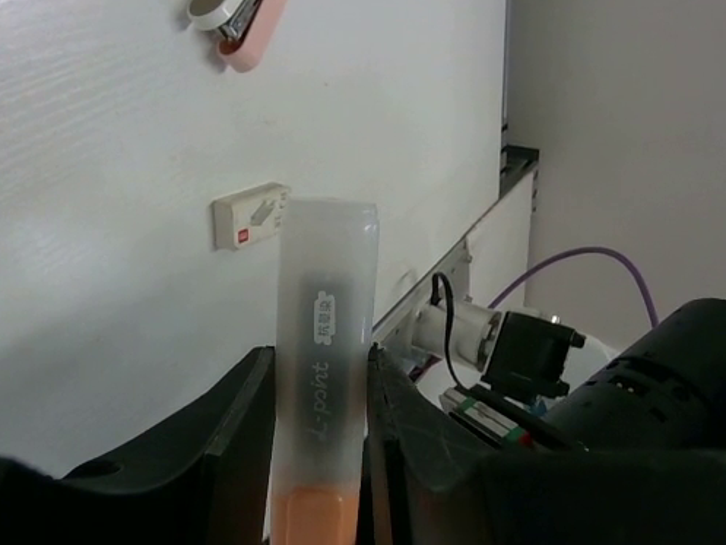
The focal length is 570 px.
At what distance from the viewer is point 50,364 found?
0.929ft

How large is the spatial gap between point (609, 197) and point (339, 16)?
51.4cm

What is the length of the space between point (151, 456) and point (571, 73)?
0.76 meters

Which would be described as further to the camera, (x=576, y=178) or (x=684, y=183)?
(x=576, y=178)

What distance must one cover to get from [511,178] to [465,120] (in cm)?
19.3

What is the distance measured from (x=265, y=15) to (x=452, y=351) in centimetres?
37.9

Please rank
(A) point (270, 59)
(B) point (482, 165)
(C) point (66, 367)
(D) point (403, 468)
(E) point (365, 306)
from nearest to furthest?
(D) point (403, 468)
(E) point (365, 306)
(C) point (66, 367)
(A) point (270, 59)
(B) point (482, 165)

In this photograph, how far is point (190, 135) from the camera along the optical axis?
1.058ft

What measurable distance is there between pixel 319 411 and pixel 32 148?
199 mm

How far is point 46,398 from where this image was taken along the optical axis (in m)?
0.28

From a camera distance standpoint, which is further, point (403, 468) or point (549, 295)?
point (549, 295)

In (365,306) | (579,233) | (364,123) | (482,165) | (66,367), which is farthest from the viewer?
(579,233)

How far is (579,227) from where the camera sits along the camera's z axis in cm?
82.3

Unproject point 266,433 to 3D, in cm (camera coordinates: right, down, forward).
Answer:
(-2.1, 3.5, 12.3)

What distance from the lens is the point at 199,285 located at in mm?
355

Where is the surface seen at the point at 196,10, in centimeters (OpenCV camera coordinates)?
(-8.7, -13.6, 29.6)

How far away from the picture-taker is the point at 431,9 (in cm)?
50.2

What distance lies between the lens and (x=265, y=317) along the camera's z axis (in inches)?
16.36

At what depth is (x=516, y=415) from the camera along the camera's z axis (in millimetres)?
192

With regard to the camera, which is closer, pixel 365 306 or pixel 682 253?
pixel 365 306

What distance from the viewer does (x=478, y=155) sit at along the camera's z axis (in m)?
0.66

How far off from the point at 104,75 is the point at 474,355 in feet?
1.38

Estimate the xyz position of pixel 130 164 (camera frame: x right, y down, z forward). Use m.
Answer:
(-0.121, -0.056, 0.295)
